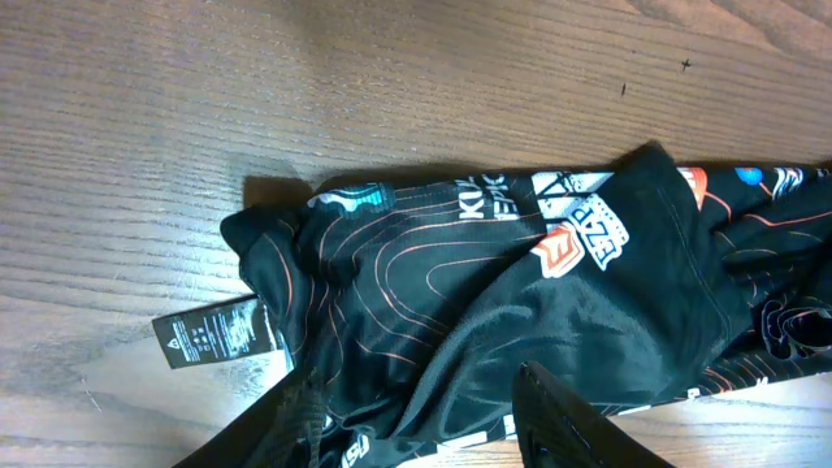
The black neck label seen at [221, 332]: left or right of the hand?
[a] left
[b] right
[a]
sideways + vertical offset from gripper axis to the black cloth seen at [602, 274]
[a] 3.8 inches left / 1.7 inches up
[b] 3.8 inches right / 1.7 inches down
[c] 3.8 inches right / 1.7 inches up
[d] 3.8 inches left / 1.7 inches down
[b]
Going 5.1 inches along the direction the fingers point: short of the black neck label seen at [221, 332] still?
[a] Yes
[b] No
[b]
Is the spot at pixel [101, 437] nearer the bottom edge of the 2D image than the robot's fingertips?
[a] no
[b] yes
[b]
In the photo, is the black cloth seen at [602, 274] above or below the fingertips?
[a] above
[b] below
[a]
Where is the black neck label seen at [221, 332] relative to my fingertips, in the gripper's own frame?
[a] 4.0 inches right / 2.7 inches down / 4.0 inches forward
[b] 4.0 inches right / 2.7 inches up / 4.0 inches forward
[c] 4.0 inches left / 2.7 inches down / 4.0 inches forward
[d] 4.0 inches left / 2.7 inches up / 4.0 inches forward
[c]
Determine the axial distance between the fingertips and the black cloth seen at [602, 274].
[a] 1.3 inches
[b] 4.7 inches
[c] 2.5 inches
[b]
